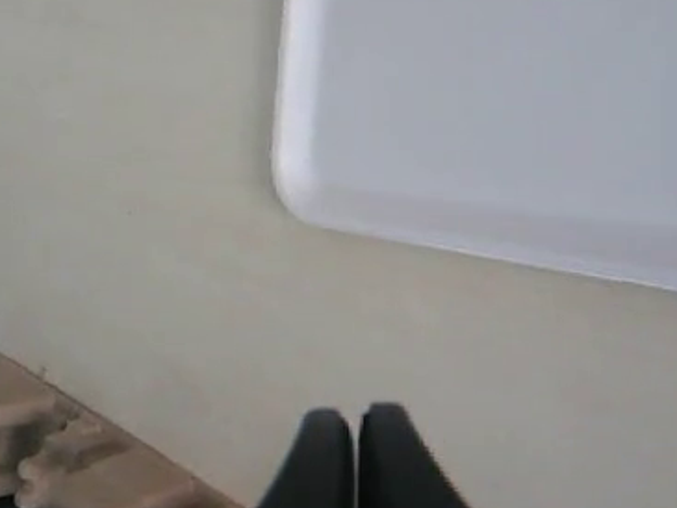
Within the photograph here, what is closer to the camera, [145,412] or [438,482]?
[438,482]

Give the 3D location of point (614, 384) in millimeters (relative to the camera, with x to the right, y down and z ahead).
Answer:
(98, 46, 324)

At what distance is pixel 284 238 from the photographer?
439 millimetres

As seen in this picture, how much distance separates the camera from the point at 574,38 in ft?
1.092

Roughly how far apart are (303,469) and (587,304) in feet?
0.822

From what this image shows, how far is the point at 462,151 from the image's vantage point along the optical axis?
0.367m

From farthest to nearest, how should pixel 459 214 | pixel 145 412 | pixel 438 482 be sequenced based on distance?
pixel 145 412 → pixel 459 214 → pixel 438 482

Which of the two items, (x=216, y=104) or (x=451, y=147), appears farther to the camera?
(x=216, y=104)

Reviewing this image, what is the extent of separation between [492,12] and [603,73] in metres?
0.056

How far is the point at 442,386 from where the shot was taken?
0.374 meters

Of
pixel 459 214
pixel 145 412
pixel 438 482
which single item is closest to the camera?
pixel 438 482

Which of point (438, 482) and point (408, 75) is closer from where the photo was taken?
point (438, 482)

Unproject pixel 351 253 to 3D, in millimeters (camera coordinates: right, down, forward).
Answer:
(6, 0, 410)

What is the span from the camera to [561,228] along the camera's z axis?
0.337m

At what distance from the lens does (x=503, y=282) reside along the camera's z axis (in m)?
0.354

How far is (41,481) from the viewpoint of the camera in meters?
0.501

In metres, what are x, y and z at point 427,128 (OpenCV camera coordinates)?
(0.037, -0.052, 0.379)

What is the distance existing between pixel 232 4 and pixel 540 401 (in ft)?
0.843

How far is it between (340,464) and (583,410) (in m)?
0.251

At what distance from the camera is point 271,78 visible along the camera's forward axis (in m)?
0.448

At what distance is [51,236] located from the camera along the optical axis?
59.0cm

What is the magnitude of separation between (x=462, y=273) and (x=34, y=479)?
0.280 metres

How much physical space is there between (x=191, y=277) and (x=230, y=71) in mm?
111
